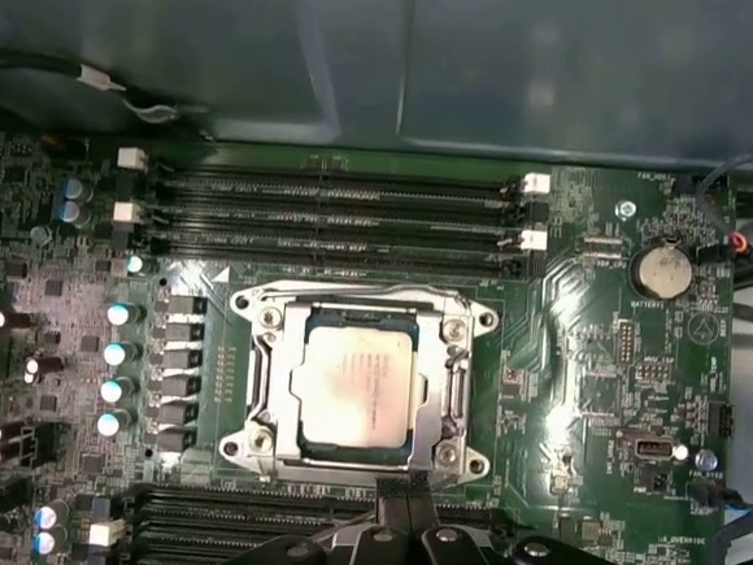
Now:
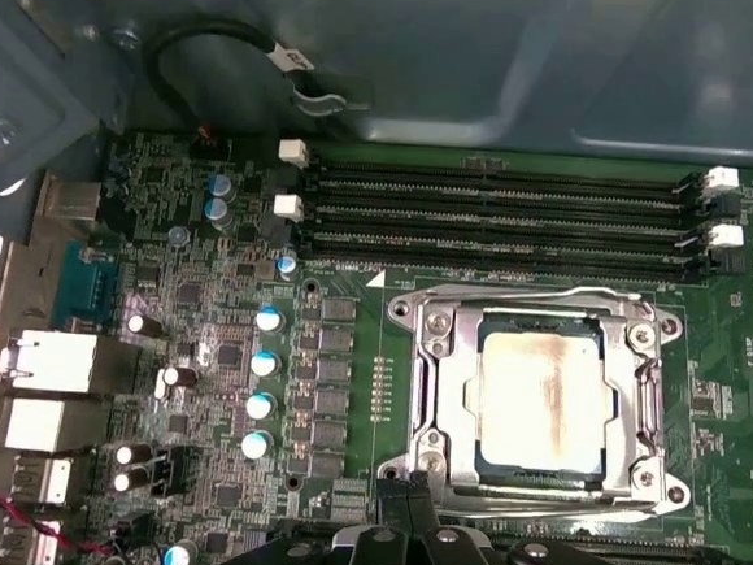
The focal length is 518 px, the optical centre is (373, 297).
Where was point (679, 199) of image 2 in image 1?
[505, 198]
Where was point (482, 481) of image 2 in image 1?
[304, 455]
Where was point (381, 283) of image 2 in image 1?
[225, 278]
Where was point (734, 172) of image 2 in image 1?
[546, 178]
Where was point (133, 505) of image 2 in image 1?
[13, 472]
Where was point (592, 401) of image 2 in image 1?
[405, 389]
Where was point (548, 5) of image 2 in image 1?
[308, 47]
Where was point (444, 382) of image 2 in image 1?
[275, 370]
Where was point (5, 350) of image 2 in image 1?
out of view
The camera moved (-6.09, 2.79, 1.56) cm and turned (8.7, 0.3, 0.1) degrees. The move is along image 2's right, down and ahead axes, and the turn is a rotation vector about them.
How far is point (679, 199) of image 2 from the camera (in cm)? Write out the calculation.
Same point in image 1: (505, 198)
Lens distortion: small
Without the rotation = (505, 198) rotated by (-8.7, -0.3, -0.1) degrees = (500, 278)
Parallax in x = 500 - 679 = -179 px
Pixels from centre = 500 - 373 = 127 px
Depth = (focal length * move right - pixels from centre * move ahead) / parallax = (518 * (-6.09) - 127 * 1.56) / (-179) = (-3154.62 - 198.12) / (-179) = -3352.74 / (-179) = 18.7 cm
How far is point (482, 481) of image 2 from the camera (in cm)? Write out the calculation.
Same point in image 1: (304, 455)
Lens distortion: small
Without the rotation = (304, 455) rotated by (-8.7, -0.3, -0.1) degrees = (297, 546)
Parallax in x = 297 - 482 = -185 px
Pixels from centre = 297 - 373 = -76 px
Depth = (focal length * move right - pixels from centre * move ahead) / parallax = (518 * (-6.09) - (-76) * 1.56) / (-185) = (-3154.62 - (-118.56)) / (-185) = -3036.06 / (-185) = 16.4 cm
